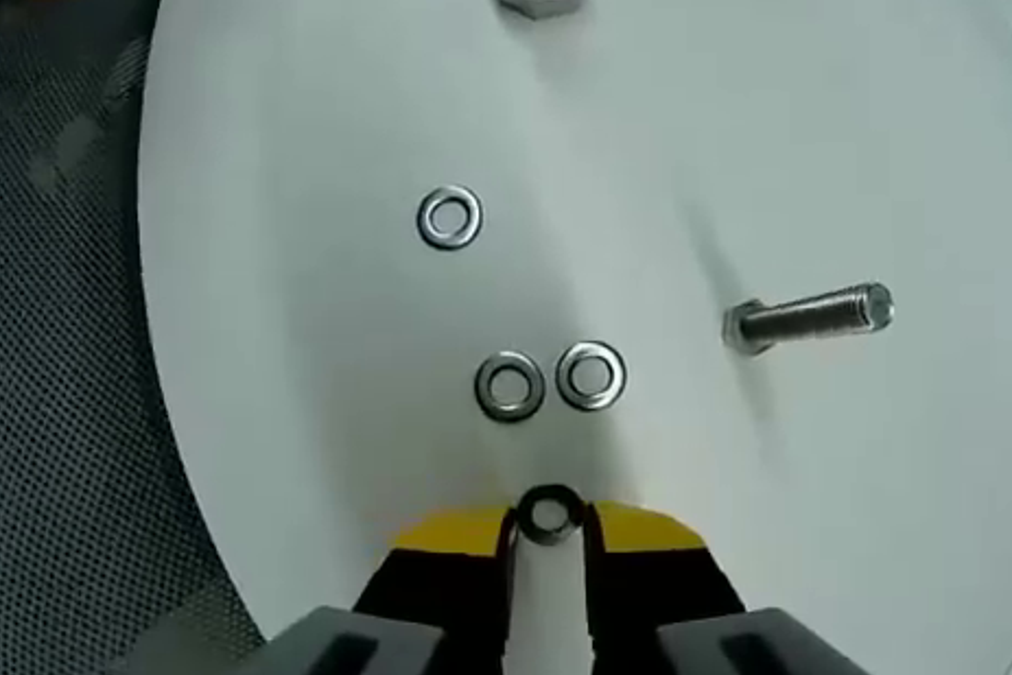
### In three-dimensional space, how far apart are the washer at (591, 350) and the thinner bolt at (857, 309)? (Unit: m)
Just about 0.073 m.

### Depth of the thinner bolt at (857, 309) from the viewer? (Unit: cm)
7.3 cm or so.

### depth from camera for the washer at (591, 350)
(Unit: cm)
12.9 cm, roughly.

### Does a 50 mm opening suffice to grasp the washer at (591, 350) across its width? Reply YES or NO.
YES

